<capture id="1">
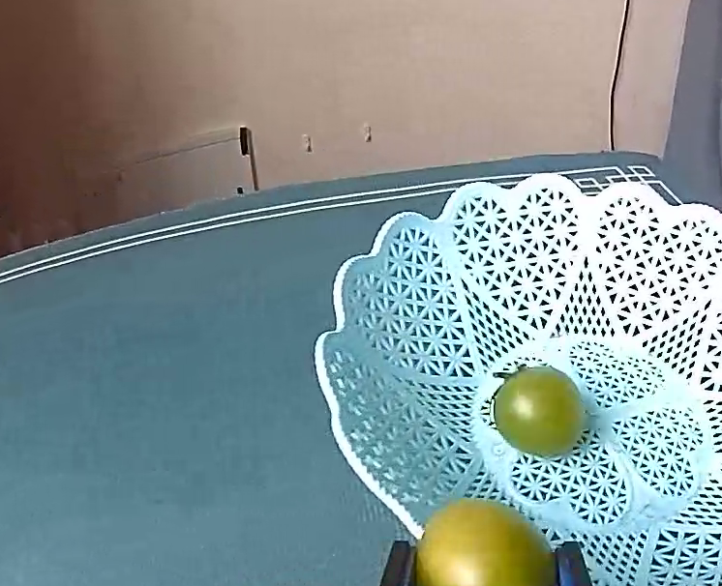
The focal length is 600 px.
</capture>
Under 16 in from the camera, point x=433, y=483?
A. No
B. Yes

B

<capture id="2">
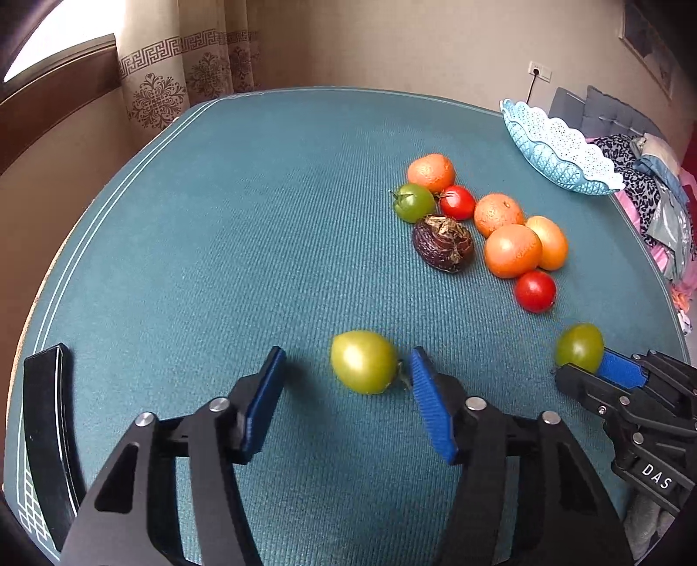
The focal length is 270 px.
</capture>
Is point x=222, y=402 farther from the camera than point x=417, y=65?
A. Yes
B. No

B

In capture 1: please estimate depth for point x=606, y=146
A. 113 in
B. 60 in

B

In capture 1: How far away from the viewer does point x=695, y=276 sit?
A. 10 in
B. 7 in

A

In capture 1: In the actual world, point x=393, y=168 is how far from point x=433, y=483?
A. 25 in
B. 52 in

B

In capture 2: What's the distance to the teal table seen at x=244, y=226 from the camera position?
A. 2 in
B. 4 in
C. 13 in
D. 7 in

D

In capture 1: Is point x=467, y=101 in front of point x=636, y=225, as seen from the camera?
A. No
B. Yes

A

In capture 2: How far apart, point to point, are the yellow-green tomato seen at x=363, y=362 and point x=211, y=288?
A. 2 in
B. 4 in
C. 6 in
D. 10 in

B

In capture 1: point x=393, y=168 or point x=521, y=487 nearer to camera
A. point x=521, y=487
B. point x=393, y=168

A

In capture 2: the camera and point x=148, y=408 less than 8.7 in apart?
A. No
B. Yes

B

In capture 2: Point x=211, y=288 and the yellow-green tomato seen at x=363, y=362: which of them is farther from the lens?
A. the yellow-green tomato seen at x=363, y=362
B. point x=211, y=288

B

